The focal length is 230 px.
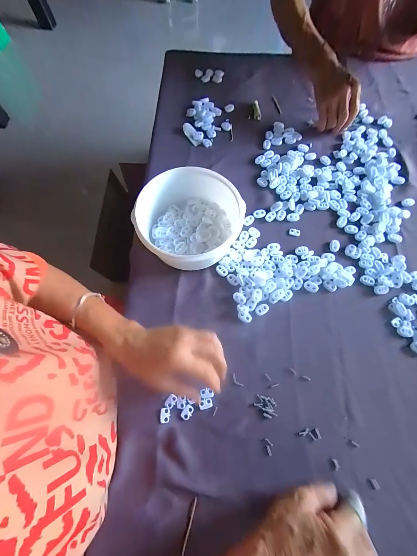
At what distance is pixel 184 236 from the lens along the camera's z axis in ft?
1.287

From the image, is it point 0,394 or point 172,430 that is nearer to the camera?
point 0,394

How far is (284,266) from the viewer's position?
386 mm

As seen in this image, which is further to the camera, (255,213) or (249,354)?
(255,213)

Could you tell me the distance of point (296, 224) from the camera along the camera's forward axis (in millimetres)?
420

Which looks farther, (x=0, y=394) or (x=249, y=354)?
(x=249, y=354)

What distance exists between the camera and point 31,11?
4.579ft

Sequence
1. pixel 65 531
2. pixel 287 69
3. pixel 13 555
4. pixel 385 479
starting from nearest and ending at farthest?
1. pixel 13 555
2. pixel 65 531
3. pixel 385 479
4. pixel 287 69

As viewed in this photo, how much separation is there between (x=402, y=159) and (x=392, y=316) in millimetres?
322

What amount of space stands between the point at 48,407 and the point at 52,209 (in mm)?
2172

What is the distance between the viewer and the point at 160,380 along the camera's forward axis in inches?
10.69

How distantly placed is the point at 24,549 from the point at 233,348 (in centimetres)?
26.4

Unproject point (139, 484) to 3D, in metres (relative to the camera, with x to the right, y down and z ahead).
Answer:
(-0.088, 0.266, 0.297)

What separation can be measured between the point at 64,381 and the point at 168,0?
2.112 m

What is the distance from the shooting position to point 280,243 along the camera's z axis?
0.406 m

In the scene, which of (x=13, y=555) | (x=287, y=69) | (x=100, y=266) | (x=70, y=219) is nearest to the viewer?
(x=13, y=555)

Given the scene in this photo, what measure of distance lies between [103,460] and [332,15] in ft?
3.047

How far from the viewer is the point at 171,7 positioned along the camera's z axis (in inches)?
57.03

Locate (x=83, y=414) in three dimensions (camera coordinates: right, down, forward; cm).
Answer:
(-13.4, 14.6, 24.6)

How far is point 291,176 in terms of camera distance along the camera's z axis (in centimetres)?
44.7

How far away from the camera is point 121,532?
278 millimetres

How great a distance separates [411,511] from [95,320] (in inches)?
18.06

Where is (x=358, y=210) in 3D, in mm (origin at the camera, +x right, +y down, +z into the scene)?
(275, -124, 422)
